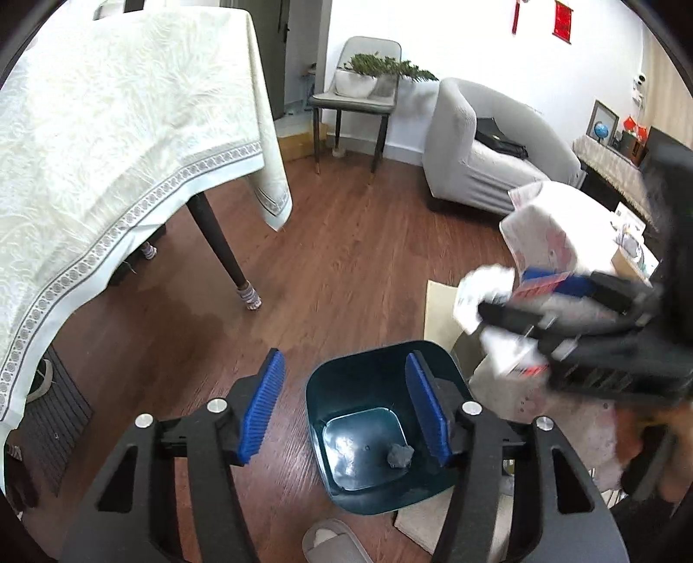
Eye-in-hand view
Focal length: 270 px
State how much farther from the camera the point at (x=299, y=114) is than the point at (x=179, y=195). 2.124 m
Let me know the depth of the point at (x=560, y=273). 0.151 m
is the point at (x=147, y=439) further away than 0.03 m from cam Yes
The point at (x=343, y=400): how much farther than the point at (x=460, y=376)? 0.182 m
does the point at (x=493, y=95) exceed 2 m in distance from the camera No
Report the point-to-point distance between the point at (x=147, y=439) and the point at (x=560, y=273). 0.249 m
